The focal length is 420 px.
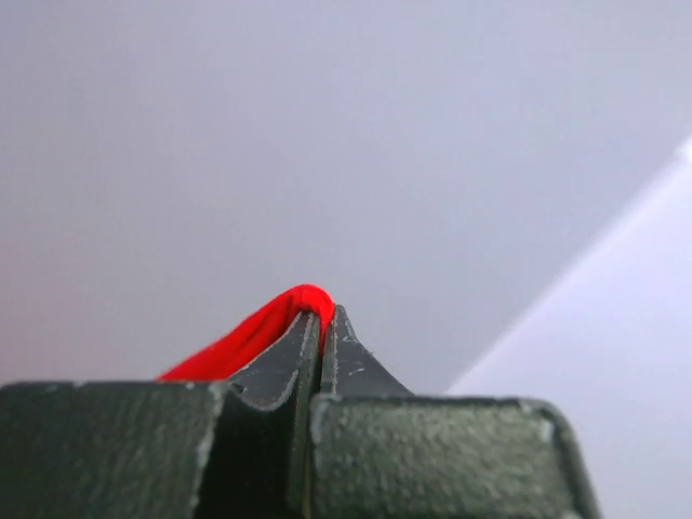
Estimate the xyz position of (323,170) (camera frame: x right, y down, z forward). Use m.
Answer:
(-0.024, -0.108, 0.499)

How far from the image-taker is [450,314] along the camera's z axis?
0.783 m

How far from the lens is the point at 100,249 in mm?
449

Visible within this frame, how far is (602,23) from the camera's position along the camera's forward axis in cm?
52.4

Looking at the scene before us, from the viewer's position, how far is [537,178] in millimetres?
656

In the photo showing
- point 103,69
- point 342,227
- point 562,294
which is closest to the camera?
point 103,69

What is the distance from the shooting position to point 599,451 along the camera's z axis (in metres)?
0.759

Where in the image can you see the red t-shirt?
[254,330]

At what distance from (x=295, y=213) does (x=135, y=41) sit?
23.6 centimetres

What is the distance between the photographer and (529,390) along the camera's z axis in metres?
0.863

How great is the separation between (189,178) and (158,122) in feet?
0.205

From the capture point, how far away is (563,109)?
1.930 feet

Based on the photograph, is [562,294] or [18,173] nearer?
[18,173]

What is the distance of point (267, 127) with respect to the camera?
1.471 feet

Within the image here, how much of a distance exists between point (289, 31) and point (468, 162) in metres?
0.296

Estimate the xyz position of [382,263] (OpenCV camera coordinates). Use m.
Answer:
(0.056, 0.002, 0.626)

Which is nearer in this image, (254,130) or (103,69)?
(103,69)

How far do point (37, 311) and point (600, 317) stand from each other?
89.3 cm
